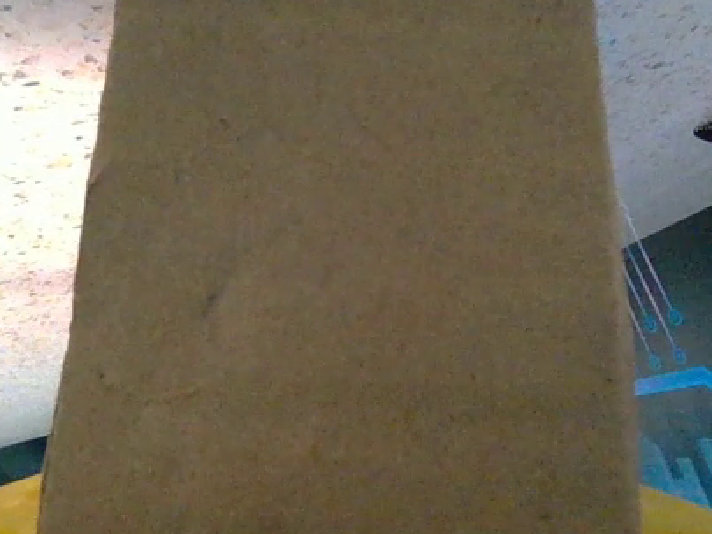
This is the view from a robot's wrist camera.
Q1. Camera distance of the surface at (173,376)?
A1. Depth: 62 mm.

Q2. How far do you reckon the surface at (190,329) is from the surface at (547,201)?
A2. Looks like 35 mm.

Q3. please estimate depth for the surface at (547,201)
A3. The depth is 64 mm.

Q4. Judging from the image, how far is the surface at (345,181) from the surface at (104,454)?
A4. 33 mm

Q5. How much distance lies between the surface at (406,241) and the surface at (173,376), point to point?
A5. Roughly 25 mm.

